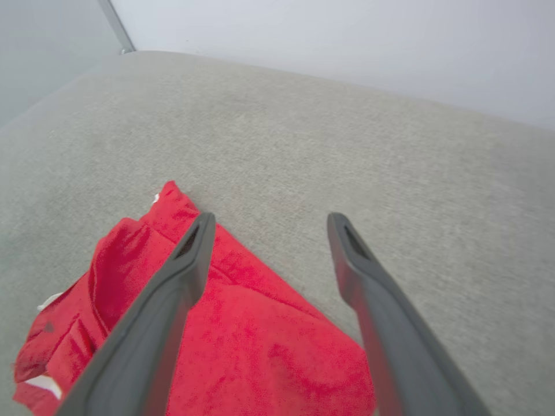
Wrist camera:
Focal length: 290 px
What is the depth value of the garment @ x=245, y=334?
172 mm or so.
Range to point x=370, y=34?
Roughly 472 mm.
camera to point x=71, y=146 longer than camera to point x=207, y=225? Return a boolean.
True
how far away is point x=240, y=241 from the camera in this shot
Estimated at 233 mm.
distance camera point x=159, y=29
About 751 mm.
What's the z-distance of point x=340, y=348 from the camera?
Close to 158 mm.
